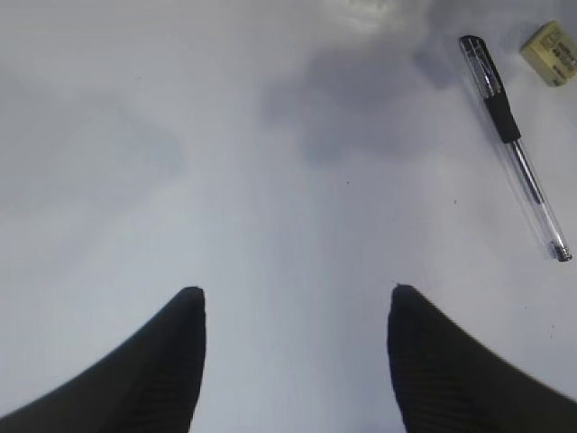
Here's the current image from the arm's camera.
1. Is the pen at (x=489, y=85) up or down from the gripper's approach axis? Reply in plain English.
To aim directly at the pen at (x=489, y=85), the end effector must shift, in its own frame, up.
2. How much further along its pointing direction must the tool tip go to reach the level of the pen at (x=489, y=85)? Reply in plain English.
The along-axis distance from the fingertips to the pen at (x=489, y=85) works out to 17.0cm.
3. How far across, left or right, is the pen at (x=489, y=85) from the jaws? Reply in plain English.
The arm's lateral step to align the jaws with the pen at (x=489, y=85) is 11.5cm right.
